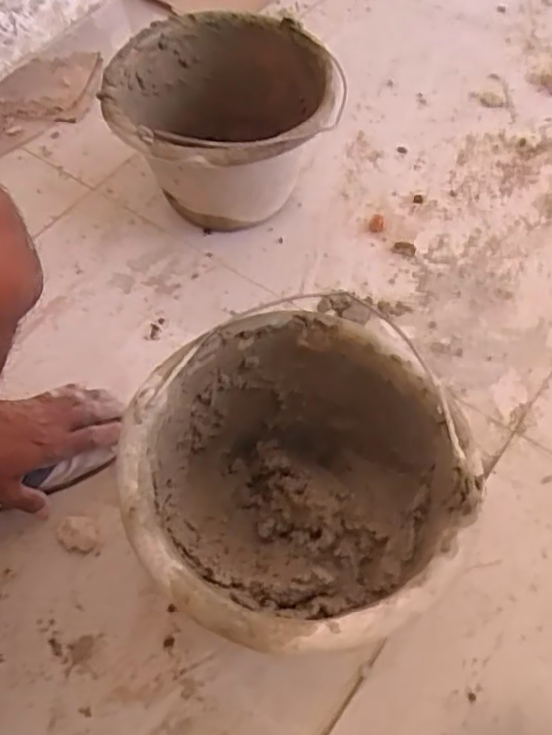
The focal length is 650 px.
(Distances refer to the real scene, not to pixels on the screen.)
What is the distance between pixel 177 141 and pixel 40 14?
43.1cm

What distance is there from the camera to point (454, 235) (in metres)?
0.79

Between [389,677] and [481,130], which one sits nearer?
[389,677]

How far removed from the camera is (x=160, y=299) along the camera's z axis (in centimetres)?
77.0

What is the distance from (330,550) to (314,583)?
0.167 feet

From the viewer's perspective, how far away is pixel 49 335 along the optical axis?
739mm

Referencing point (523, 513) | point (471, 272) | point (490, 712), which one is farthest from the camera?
point (471, 272)

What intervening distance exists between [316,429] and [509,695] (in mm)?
269

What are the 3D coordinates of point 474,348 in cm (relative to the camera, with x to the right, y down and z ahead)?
(21.6, -2.2, 71.2)

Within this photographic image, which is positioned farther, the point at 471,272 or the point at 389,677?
the point at 471,272

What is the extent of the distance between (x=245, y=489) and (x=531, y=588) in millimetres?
267

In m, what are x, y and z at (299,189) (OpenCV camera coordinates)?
(0.031, -0.235, 0.854)

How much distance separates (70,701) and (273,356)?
336 mm

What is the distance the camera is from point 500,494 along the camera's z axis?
2.071ft

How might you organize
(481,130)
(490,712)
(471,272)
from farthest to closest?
(481,130) → (471,272) → (490,712)

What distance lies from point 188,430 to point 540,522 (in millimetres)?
340

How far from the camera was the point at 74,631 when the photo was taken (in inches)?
22.73

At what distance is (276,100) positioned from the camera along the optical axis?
2.715 feet

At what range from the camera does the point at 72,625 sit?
0.58 meters

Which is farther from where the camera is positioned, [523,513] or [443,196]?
[443,196]

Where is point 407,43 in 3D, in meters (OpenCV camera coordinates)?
(0.199, -0.493, 0.978)

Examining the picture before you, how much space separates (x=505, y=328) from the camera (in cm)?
72.4

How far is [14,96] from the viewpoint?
94.5cm
